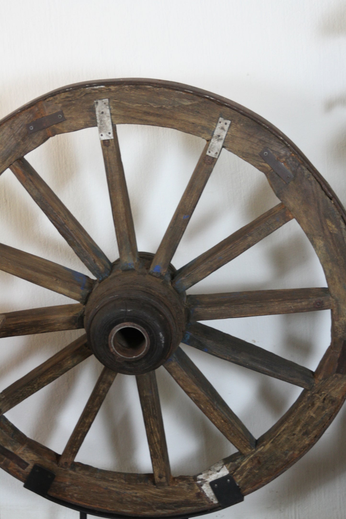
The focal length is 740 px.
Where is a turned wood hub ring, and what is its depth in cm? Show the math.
Location: (135, 320)
Edge pixels: (123, 372), (147, 252)
Size in the image = √((147 - 123)² + (372 - 252)²) = 122 px
Actual size ≈ 31.8 cm
Depth = focal length · actual size / size in the image = 740 · 31.8 / 122 = 192.9 cm
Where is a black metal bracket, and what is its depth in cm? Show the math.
Location: (45, 122)
Edge pixels: (27, 129), (63, 115)
Size in the image = √((63 - 27)² + (129 - 115)²) = 39 px
Actual size ≈ 10.2 cm
Depth = focal length · actual size / size in the image = 740 · 10.2 / 39 = 193.5 cm
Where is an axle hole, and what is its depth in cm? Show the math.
Location: (128, 341)
Edge pixels: (109, 335), (148, 347)
Size in the image = √((148 - 109)² + (347 - 335)²) = 41 px
Actual size ≈ 10.5 cm
Depth = focal length · actual size / size in the image = 740 · 10.5 / 41 = 189.5 cm
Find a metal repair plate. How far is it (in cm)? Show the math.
Location: (104, 119)
Edge pixels: (101, 99), (106, 139)
Size in the image = √((106 - 101)² + (139 - 99)²) = 40 px
Actual size ≈ 10.6 cm
Depth = focal length · actual size / size in the image = 740 · 10.6 / 40 = 196.1 cm
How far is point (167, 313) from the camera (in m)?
1.92
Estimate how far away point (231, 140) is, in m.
1.89
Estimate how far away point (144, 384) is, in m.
2.06
